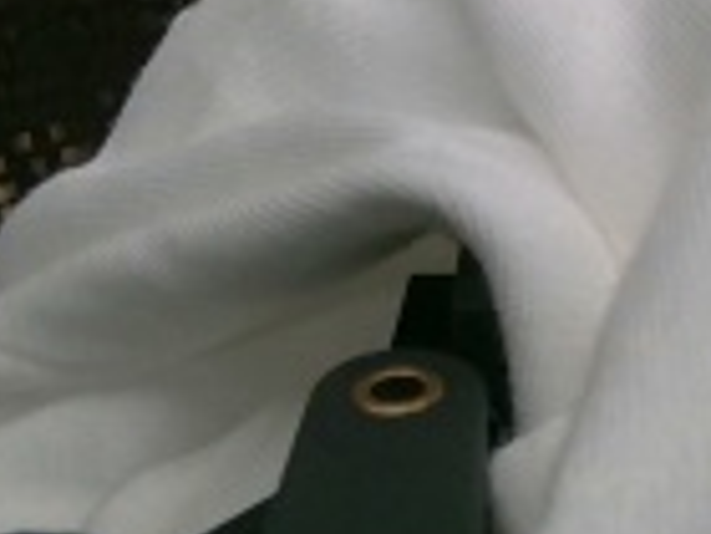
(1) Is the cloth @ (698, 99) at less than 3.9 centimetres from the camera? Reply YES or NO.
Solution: NO.
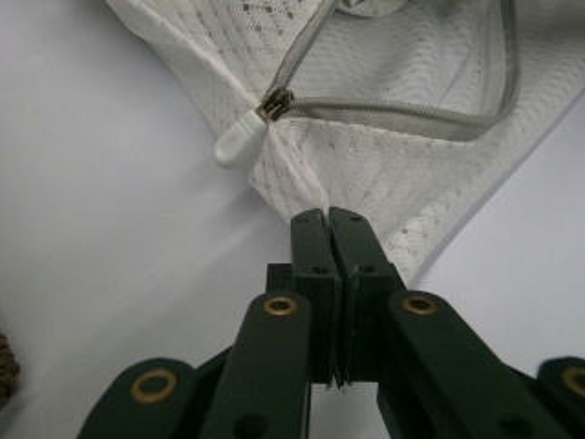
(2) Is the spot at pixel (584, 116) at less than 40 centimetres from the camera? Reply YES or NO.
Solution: YES.
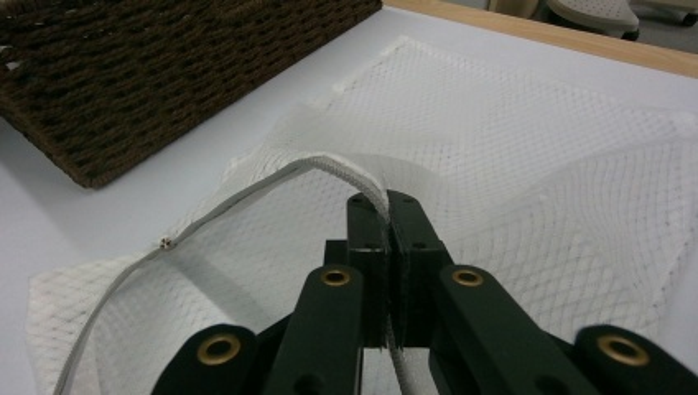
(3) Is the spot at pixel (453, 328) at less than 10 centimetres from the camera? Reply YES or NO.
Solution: YES.
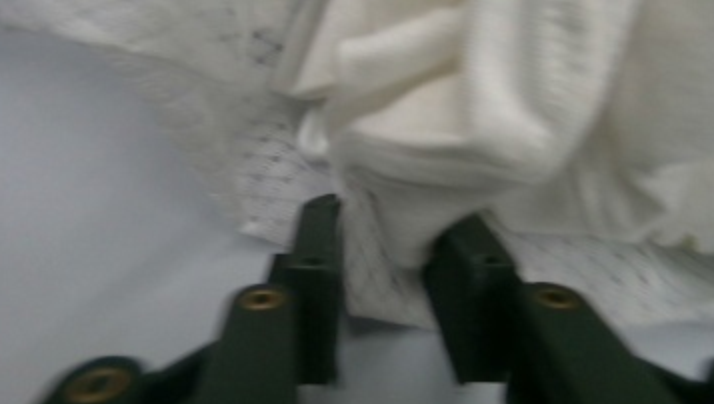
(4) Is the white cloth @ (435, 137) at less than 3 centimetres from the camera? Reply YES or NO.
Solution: NO.
